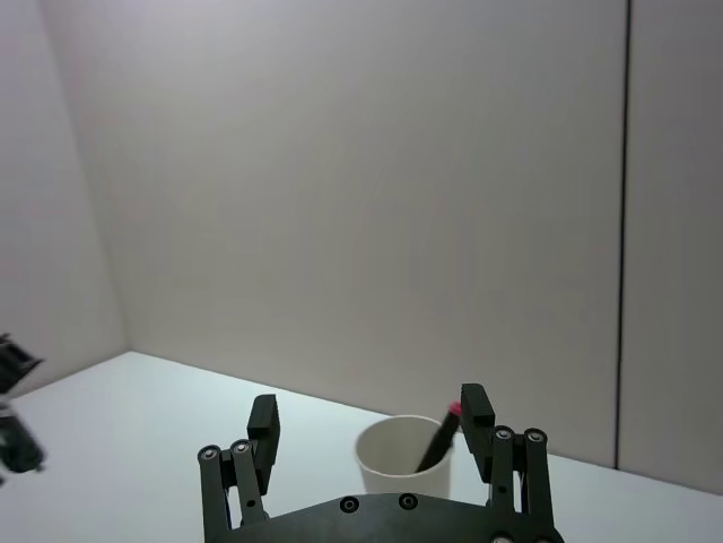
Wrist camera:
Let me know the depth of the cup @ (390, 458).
42.0cm
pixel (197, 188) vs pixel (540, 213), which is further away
pixel (197, 188)
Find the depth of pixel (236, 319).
75.7cm
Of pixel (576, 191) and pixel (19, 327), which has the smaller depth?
pixel (576, 191)
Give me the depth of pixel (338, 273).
61.2cm
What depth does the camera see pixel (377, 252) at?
57.0cm
